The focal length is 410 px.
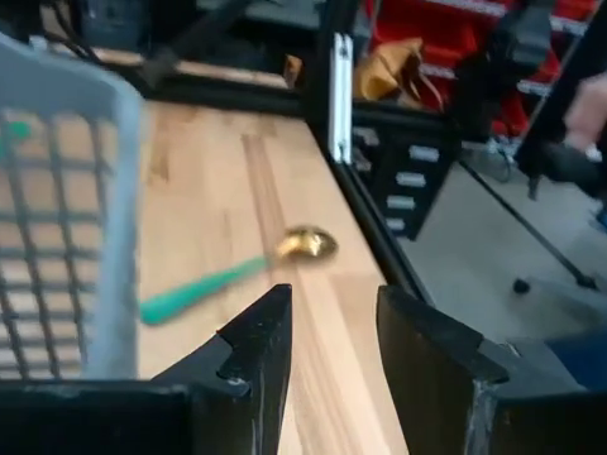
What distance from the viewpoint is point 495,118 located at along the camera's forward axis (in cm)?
59.6

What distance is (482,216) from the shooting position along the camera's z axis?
215.9 cm

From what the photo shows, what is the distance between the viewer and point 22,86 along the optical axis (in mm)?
96

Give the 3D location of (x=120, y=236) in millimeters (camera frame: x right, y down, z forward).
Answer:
(-38, 2, 83)

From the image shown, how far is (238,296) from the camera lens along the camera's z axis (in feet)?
0.878

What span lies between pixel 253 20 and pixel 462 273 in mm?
1335

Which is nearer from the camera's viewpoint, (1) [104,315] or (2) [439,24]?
(1) [104,315]

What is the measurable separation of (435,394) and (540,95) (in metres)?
2.724

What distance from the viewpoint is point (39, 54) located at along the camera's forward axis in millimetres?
95

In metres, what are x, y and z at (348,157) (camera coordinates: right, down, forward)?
(0.050, -0.079, 0.467)

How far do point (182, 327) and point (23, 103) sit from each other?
166 mm

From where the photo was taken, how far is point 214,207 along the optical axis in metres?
0.342

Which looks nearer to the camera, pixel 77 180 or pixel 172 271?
pixel 172 271

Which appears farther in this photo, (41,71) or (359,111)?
(359,111)

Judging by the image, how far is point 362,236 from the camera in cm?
36.0

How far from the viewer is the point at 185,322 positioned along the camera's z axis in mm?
240

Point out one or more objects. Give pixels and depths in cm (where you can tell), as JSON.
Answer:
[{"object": "green-handled spoon", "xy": [238, 271], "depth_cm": 28.1}, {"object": "caddy wall", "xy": [5, 190]}]

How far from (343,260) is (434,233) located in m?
1.700
